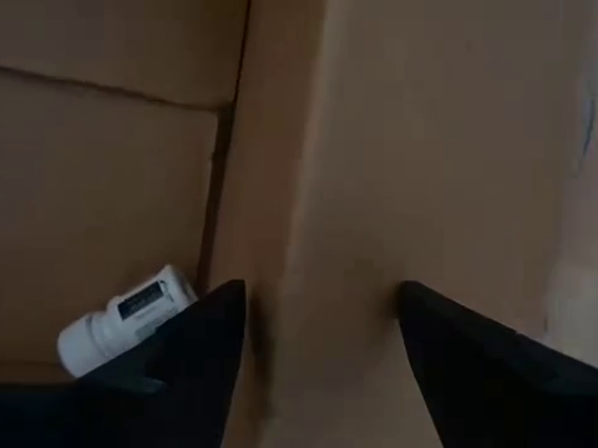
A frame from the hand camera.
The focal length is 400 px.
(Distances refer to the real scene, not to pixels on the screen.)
Work out how far the spot at pixel (x=562, y=365) is from the spot at pixel (x=141, y=210). Tell me briefly.
Looks like 21.9 centimetres.
camera-to-spot at pixel (x=231, y=64) minus camera-to-spot at pixel (x=160, y=370)? Tell me briefly.
Roughly 18.3 centimetres.
farther from camera: the spot at pixel (x=325, y=128) or the spot at pixel (x=216, y=371)? Answer in a sentence.
The spot at pixel (x=325, y=128) is further.
closest to cam between the spot at pixel (x=141, y=210) and the spot at pixel (x=562, y=365)? Answer in a sentence.
The spot at pixel (x=562, y=365) is closest.
